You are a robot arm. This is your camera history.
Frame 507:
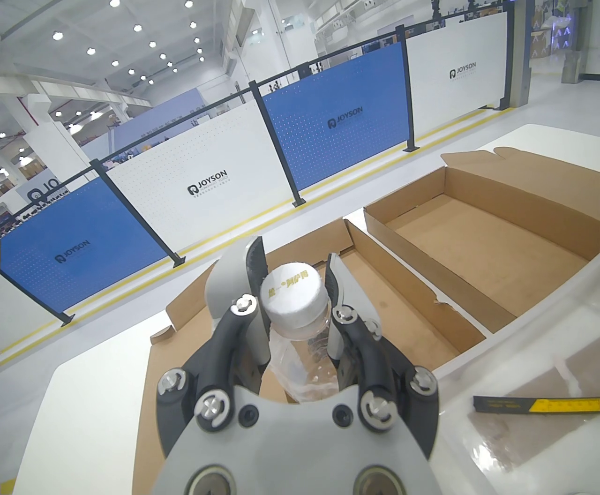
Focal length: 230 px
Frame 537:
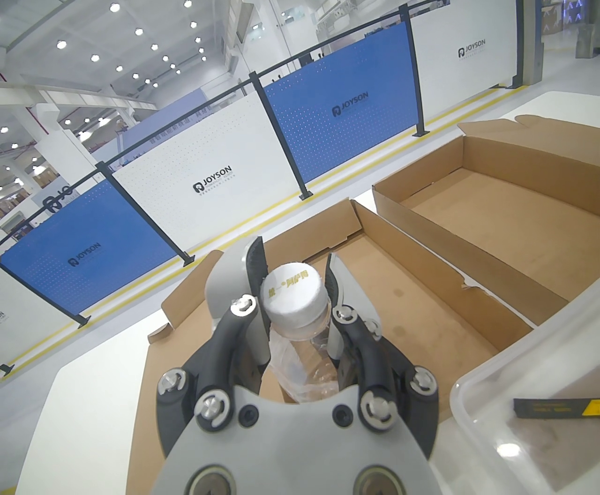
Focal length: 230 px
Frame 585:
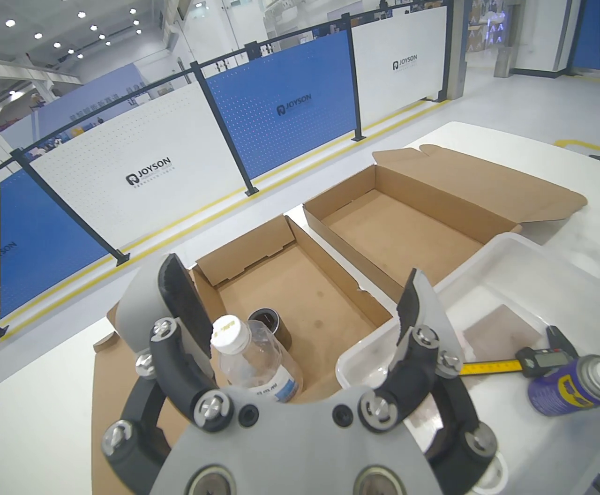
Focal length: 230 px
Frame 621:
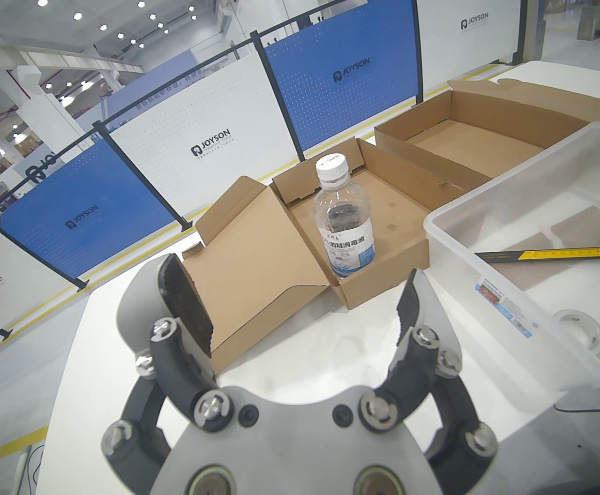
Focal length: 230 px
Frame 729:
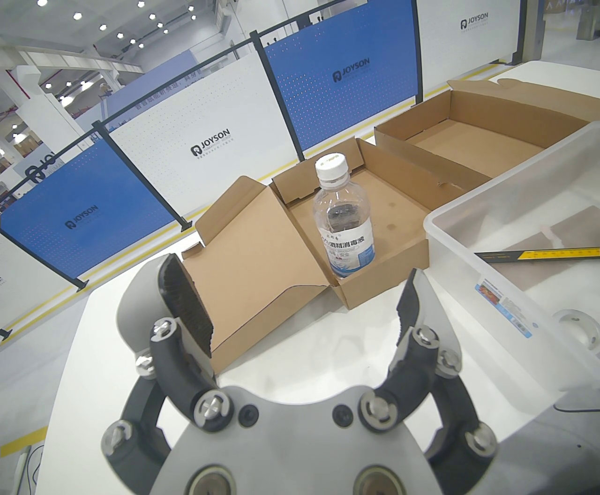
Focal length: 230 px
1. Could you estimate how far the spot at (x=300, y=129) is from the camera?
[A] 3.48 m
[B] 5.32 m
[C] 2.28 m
[C]
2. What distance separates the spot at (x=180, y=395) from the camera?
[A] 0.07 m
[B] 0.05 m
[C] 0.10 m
[A]
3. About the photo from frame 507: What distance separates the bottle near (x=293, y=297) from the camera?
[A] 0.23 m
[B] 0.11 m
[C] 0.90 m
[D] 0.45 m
[B]
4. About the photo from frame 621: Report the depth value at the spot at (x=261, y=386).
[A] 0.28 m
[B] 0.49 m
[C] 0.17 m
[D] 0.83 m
[A]
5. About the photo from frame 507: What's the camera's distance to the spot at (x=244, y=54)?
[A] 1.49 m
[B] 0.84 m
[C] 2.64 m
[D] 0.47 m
[C]
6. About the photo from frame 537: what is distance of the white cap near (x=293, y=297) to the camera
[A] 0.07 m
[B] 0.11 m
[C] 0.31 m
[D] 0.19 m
[B]
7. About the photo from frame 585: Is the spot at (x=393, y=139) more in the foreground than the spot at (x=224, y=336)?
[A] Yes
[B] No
[B]
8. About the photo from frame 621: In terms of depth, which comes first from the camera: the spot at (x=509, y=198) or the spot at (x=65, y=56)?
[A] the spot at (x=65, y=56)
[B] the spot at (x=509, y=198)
[B]
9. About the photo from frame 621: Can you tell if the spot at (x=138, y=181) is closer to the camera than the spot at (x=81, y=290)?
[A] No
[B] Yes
[B]
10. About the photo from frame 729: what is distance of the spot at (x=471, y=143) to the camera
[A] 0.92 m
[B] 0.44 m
[B]
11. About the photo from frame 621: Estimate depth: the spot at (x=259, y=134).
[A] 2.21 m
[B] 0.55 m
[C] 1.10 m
[A]
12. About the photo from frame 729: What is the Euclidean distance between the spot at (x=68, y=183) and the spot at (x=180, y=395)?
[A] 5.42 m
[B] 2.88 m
[B]
